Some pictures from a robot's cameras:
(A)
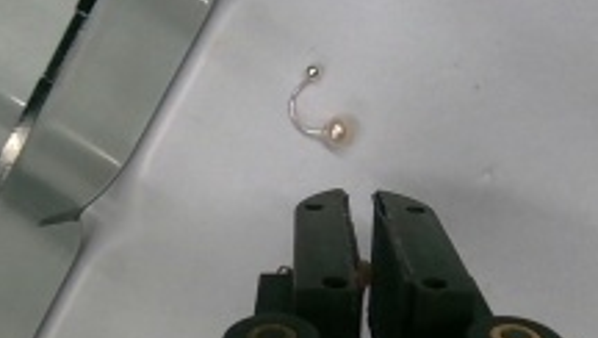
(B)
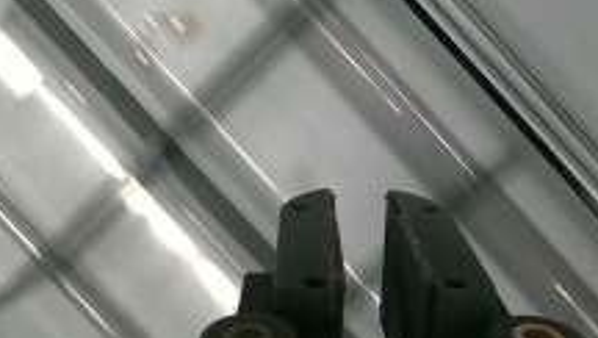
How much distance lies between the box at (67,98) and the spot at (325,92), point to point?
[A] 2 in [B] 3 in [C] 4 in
B
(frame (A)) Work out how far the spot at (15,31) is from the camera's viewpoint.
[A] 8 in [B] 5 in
B
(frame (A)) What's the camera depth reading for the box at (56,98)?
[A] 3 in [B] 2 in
A
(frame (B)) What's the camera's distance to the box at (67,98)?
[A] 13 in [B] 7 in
B
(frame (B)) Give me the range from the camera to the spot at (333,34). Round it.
6 in
